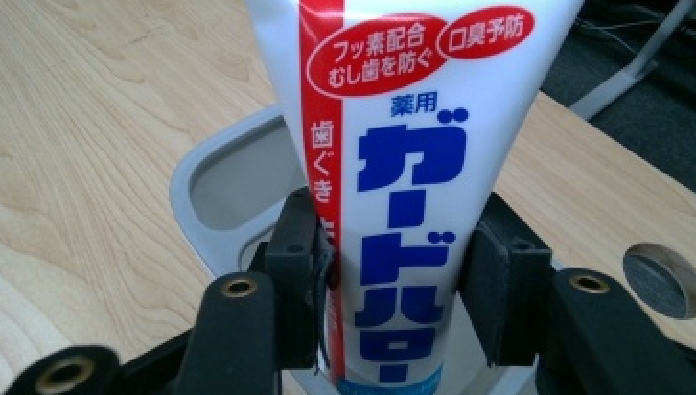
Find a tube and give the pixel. (401, 194)
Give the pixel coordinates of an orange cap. not found
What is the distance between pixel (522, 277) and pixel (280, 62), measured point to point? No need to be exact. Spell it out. five centimetres
